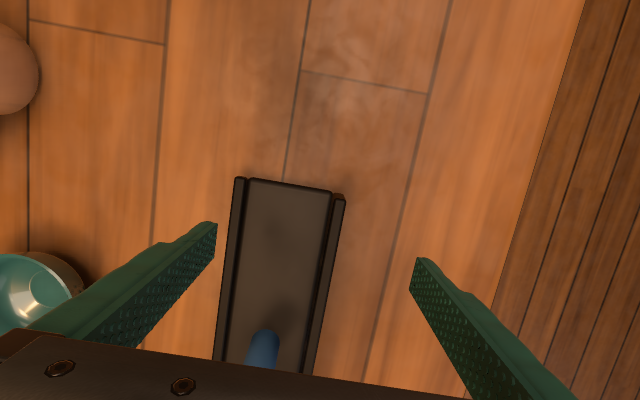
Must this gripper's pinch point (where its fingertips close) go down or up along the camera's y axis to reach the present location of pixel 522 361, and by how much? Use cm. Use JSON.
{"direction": "down", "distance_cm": 1.9}

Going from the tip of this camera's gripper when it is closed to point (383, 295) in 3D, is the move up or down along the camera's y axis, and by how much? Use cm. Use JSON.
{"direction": "down", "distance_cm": 7.0}

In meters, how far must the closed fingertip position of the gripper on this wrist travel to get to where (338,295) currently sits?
0.166

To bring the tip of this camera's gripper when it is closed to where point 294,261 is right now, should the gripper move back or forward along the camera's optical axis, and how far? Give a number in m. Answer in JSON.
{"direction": "forward", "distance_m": 0.128}

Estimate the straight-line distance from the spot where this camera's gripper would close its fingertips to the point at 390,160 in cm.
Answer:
16.1

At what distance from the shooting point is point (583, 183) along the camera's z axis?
111.8cm

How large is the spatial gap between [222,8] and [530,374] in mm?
345

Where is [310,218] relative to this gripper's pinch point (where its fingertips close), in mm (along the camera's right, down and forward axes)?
(-7, -18, 119)

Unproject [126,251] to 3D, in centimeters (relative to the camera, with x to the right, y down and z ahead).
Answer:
(-21.0, 5.6, 34.3)

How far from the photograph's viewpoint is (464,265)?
0.347 meters

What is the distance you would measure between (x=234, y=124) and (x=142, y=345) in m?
0.276

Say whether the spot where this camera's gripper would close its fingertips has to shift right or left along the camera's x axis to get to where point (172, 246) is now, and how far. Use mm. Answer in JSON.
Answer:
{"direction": "left", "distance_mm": 68}

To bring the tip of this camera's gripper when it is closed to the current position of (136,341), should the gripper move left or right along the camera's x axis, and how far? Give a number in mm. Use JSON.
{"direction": "left", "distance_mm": 64}

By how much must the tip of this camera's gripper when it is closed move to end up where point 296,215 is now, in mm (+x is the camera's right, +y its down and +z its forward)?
(-21, -21, 118)

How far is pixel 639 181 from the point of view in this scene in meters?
1.117

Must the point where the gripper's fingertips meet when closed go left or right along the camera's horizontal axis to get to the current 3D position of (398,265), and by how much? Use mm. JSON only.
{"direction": "right", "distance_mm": 89}

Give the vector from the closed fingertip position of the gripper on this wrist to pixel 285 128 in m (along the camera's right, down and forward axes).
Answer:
(-0.032, -0.109, 0.113)

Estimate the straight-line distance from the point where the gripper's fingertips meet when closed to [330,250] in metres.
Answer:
0.092

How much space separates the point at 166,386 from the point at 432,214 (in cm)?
31.3

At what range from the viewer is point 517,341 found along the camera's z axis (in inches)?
4.81
